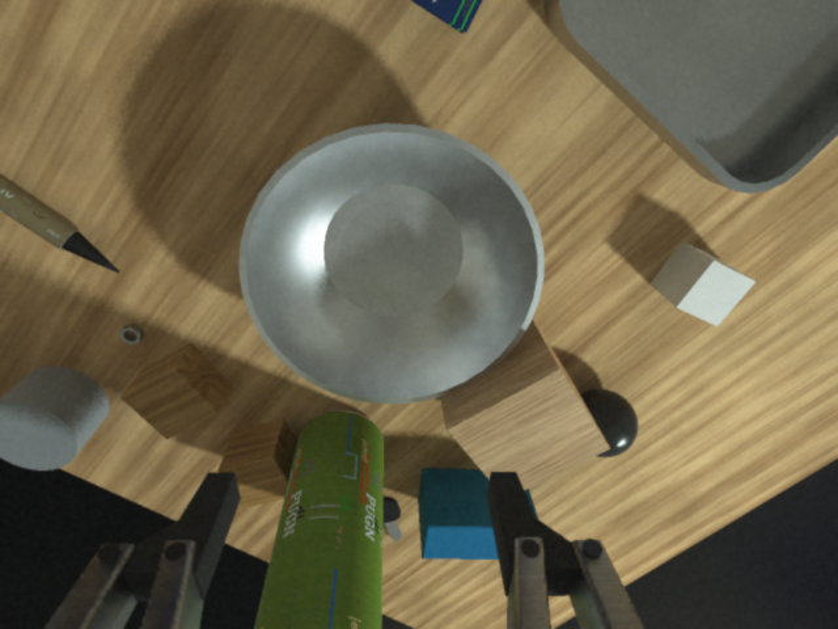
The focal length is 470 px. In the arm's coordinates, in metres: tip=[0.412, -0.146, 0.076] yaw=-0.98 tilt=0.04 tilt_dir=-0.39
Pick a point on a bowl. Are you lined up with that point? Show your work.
Bowl: pixel (392, 264)
Going straight down, the gripper lands at: (374, 293)
Offset right in the picture ≈ 0.009 m
Offset up in the picture ≈ 0.017 m
Picture right, in the arm's axes = (cos(yaw), sin(yaw)) = (cos(-0.98), sin(-0.98)) = (0.557, -0.830)
Picture up, in the arm's axes = (-sin(yaw), cos(yaw)) = (0.830, 0.557)
Move = offset right × picture right + offset up × picture up = 0.009 × (0.557, -0.830) + 0.017 × (0.830, 0.557) = (0.019, 0.002) m
Target = tip + move = (0.412, -0.146) + (0.019, 0.002) = (0.431, -0.144) m
Distance to move = √(0.019² + 0.002²) = 0.019 m
Lined up (within 0.02 m)? 0.019 < 0.02, so yes
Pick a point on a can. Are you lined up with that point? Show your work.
Can: pixel (329, 531)
Going straight down, the gripper lands at: (374, 293)
Offset right in the picture ≈ -0.020 m
Offset up in the picture ≈ -0.079 m
Picture right, in the arm's axes = (cos(yaw), sin(yaw)) = (cos(-0.98), sin(-0.98)) = (0.557, -0.830)
Picture up, in the arm's axes = (-sin(yaw), cos(yaw)) = (0.830, 0.557)
Move = offset right × picture right + offset up × picture up = -0.020 × (0.557, -0.830) + (-0.079) × (0.830, 0.557) = (-0.077, -0.027) m
Target = tip + move = (0.412, -0.146) + (-0.077, -0.027) = (0.335, -0.173) m
Distance to move = √((-0.077)² + (-0.027)²) = 0.082 m
Lined up (within 0.02 m)? 0.082 ≥ 0.02, so no
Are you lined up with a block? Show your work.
Block: pixel (701, 283)
Going straight down, the gripper lands at: (374, 293)
Offset right in the picture ≈ 0.160 m
Offset up in the picture ≈ 0.016 m
Picture right, in the arm's axes = (cos(yaw), sin(yaw)) = (cos(-0.98), sin(-0.98)) = (0.557, -0.830)
Picture up, in the arm's axes = (-sin(yaw), cos(yaw)) = (0.830, 0.557)
Move = offset right × picture right + offset up × picture up = 0.160 × (0.557, -0.830) + 0.016 × (0.830, 0.557) = (0.102, -0.124) m
Target = tip + move = (0.412, -0.146) + (0.102, -0.124) = (0.514, -0.270) m
Distance to move = √(0.102² + (-0.124)²) = 0.161 m
Lined up (within 0.02 m)? 0.161 ≥ 0.02, so no
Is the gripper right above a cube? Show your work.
Cube: pixel (524, 416)
Going straight down, the gripper lands at: (374, 293)
Offset right in the picture ≈ 0.070 m
Offset up in the picture ≈ -0.037 m
Picture right, in the arm's axes = (cos(yaw), sin(yaw)) = (cos(-0.98), sin(-0.98)) = (0.557, -0.830)
Picture up, in the arm's axes = (-sin(yaw), cos(yaw)) = (0.830, 0.557)
Move = offset right × picture right + offset up × picture up = 0.070 × (0.557, -0.830) + (-0.037) × (0.830, 0.557) = (0.008, -0.079) m
Target = tip + move = (0.412, -0.146) + (0.008, -0.079) = (0.420, -0.225) m
Distance to move = √(0.008² + (-0.079)²) = 0.079 m
Lined up (within 0.02 m)? 0.079 ≥ 0.02, so no
